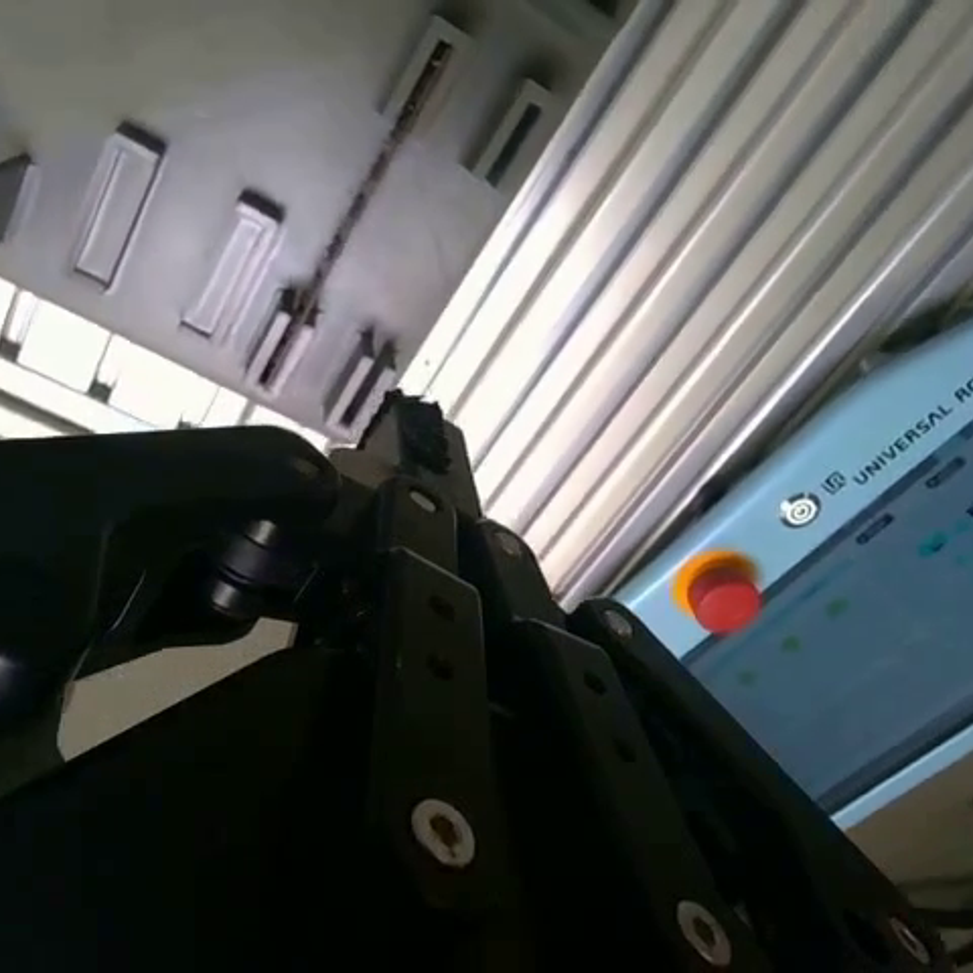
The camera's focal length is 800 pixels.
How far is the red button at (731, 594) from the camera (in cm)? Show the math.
Real size ≈ 2.8 cm
Endpoints: (693, 614), (753, 584)
Size in the image = √((753 − 693)² + (614 − 584)²) = 67 px
Depth = focal length × real size ÷ size in the image = 800 × 2.8 ÷ 67 = 33.4 cm
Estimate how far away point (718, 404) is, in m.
0.354
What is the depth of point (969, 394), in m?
0.320
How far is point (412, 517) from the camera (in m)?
0.114
